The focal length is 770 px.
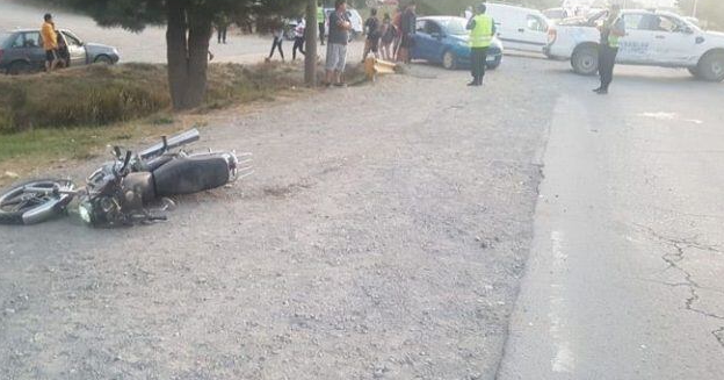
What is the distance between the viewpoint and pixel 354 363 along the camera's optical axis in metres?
4.20

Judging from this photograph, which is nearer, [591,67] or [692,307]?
[692,307]

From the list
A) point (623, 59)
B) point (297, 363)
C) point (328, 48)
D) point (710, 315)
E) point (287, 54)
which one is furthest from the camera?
point (287, 54)

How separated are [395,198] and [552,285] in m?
2.36

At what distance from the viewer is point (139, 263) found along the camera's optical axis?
558 cm

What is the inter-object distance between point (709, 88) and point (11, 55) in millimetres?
18015

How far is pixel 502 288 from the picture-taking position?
5.30 meters

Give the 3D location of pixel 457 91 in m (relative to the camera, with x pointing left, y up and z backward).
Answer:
(-2.02, 2.09, -16.47)

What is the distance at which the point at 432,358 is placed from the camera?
4.28m

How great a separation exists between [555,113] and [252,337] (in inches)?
398

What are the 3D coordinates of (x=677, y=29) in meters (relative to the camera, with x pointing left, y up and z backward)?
(-8.50, 4.32, -21.16)

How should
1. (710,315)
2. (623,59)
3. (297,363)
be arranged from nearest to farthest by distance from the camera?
(297,363) < (710,315) < (623,59)

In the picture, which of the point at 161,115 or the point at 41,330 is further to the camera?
the point at 161,115

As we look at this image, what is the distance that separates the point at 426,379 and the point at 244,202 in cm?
363

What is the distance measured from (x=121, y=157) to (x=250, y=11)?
8.70 metres

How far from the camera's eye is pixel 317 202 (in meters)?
7.28

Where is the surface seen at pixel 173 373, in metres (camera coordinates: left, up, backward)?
(0.98, -0.95, -3.99)

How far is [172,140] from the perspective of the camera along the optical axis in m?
7.38

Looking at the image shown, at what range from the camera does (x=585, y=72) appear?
21735 millimetres

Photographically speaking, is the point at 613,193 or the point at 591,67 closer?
the point at 613,193

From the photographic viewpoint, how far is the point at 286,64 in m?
22.4

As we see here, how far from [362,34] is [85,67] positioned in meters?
24.0

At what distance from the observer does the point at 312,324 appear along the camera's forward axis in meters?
4.65
